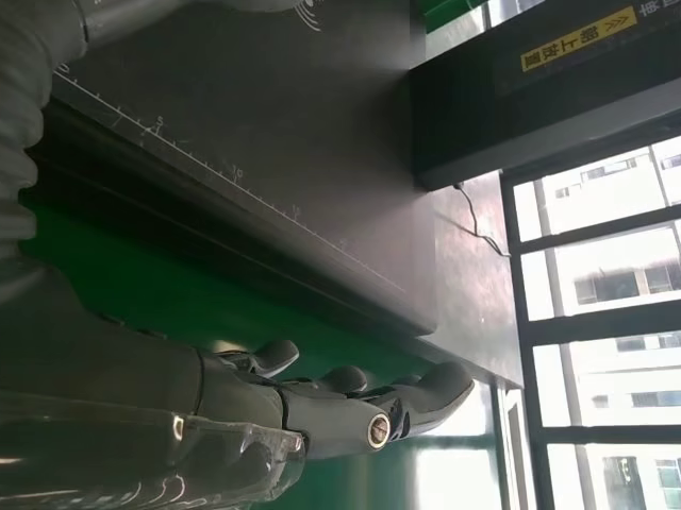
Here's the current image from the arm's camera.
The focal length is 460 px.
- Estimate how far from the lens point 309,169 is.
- about 0.283 meters
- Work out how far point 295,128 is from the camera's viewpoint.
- about 0.282 meters
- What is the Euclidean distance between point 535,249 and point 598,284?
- about 0.311 meters
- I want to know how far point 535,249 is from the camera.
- about 2.123 meters
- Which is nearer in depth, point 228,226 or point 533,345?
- point 228,226
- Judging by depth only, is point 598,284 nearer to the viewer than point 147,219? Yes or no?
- no
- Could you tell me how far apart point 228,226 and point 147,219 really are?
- about 0.040 meters
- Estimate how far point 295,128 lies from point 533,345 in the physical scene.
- about 1.942 meters
